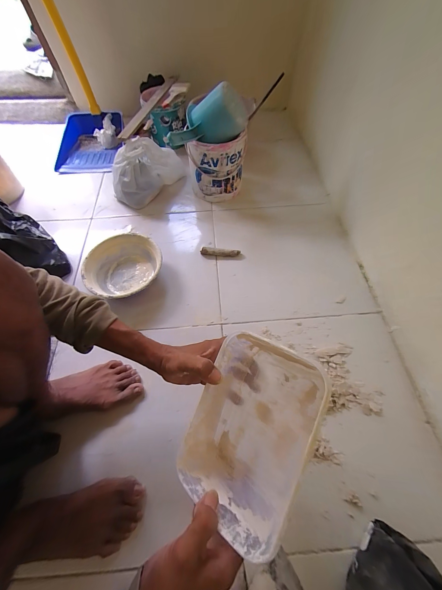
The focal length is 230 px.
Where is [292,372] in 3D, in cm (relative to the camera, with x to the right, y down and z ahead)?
(10.2, 10.9, 33.5)

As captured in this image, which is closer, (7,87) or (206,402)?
(206,402)

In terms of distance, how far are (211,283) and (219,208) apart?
28.9 centimetres

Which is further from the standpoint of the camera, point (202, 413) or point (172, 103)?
point (172, 103)

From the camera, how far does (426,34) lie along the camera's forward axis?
58.8cm

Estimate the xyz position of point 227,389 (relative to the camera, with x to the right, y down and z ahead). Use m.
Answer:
(0.010, 0.141, 0.351)

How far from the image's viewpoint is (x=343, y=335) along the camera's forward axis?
558 millimetres

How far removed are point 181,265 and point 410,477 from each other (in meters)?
0.662

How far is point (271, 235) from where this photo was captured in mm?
722

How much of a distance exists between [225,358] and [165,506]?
32.0 centimetres

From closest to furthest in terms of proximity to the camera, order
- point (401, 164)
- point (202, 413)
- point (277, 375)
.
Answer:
point (202, 413), point (277, 375), point (401, 164)

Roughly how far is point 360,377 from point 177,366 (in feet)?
1.408

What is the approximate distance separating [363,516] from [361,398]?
0.190 meters

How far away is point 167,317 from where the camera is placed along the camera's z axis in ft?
1.898

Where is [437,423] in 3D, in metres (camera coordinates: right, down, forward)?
(0.430, 0.254, 0.474)

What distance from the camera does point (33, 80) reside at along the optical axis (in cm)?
104.1

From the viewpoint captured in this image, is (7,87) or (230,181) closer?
(230,181)

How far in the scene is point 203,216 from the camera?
0.745 meters

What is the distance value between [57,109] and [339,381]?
1.594 m

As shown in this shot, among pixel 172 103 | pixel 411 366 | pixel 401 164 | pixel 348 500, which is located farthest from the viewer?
pixel 172 103

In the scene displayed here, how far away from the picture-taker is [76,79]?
0.871 m

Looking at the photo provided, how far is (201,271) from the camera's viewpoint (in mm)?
649

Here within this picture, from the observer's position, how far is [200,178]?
71.2cm
